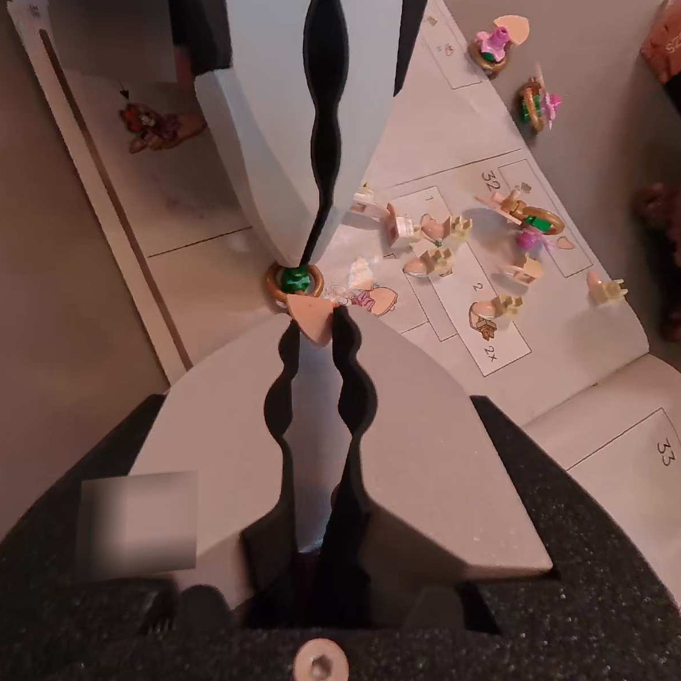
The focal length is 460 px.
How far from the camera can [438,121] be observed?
0.196 metres

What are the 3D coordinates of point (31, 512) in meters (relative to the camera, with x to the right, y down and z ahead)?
(-0.047, 0.027, 0.067)

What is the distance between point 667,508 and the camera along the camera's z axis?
0.550 ft

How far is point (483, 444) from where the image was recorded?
8.3 centimetres

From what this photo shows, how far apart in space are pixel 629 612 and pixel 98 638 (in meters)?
0.066

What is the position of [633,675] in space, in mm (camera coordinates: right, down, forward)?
(33, 39, 52)

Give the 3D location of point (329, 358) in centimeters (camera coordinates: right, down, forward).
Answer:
(-0.4, 0.6, 14.9)

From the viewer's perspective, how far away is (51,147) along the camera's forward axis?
141 millimetres

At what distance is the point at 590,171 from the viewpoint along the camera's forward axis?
0.711 feet

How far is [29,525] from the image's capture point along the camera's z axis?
6.5 centimetres

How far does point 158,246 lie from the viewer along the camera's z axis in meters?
0.142

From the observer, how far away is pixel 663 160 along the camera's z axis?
23.6 centimetres

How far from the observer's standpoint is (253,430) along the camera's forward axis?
0.084 meters

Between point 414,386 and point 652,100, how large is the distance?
0.821 feet
